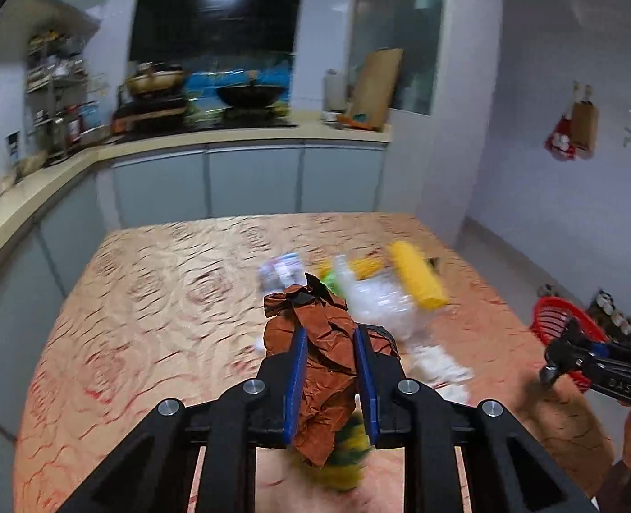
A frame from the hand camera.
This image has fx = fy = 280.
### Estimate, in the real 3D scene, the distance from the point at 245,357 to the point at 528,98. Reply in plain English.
Measured in 3D, the distance from the point at 245,357 to the point at 528,98 is 2467 millimetres.

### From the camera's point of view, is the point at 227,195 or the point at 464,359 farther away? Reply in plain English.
Between the point at 464,359 and the point at 227,195, the more distant from the lens is the point at 227,195.

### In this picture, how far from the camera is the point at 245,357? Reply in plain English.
The depth of the point at 245,357 is 259 millimetres.

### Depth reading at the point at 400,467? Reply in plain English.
The point at 400,467 sits 168 millimetres from the camera.

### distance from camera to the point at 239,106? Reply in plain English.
The depth of the point at 239,106 is 1042 millimetres.

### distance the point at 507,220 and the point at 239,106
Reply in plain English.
The 3D distance between the point at 507,220 and the point at 239,106 comes to 2150 millimetres.

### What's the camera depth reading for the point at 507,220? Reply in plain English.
In this image, the depth of the point at 507,220 is roughly 1919 millimetres.

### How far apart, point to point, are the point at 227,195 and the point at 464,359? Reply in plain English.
The Euclidean distance from the point at 227,195 to the point at 464,359 measures 954 millimetres.

